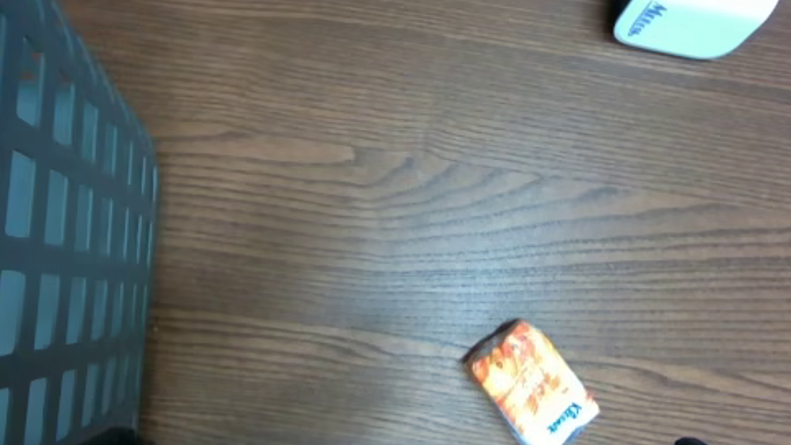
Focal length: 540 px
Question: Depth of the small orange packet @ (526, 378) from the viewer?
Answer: In this image, the depth of the small orange packet @ (526, 378) is roughly 33.7 cm.

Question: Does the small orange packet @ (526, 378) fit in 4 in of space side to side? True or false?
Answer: true

